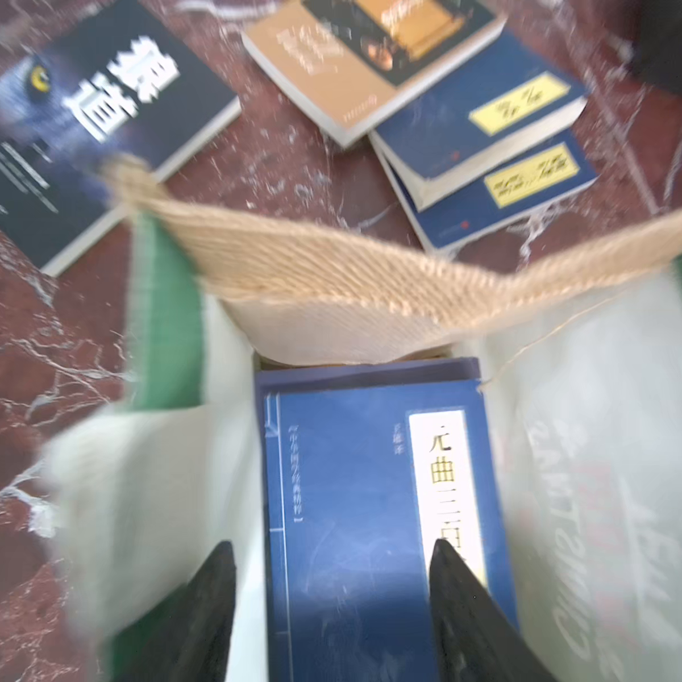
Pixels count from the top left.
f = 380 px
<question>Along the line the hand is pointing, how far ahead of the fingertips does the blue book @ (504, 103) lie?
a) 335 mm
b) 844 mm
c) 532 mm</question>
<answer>a)</answer>
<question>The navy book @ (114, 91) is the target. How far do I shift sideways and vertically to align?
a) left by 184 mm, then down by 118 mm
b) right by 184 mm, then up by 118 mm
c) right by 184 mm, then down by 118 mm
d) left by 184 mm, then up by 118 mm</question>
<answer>d)</answer>
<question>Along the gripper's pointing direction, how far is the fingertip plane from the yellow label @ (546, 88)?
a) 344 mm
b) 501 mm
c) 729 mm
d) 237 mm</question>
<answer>a)</answer>
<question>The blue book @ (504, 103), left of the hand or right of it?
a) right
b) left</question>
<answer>a)</answer>
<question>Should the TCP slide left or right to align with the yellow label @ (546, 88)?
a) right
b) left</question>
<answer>a)</answer>
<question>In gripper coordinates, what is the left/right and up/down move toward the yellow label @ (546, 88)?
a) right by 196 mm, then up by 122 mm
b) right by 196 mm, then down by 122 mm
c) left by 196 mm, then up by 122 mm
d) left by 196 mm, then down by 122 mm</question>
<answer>a)</answer>
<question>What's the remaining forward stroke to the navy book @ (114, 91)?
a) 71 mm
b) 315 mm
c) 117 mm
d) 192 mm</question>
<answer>b)</answer>
